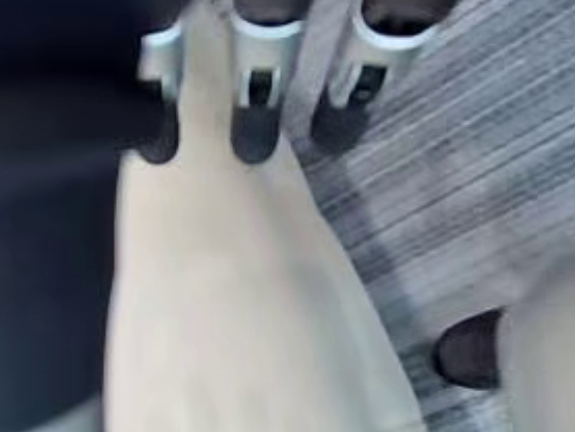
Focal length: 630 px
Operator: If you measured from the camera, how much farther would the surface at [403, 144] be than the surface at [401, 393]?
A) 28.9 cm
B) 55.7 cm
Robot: A) 28.9 cm
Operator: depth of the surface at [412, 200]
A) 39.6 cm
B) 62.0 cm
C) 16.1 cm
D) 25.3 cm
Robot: B) 62.0 cm
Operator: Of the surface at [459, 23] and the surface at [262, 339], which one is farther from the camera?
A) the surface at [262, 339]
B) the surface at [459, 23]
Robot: B) the surface at [459, 23]
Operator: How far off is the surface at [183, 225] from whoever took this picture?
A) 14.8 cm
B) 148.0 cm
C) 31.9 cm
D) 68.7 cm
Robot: C) 31.9 cm
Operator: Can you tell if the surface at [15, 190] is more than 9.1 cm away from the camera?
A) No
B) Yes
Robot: A) No
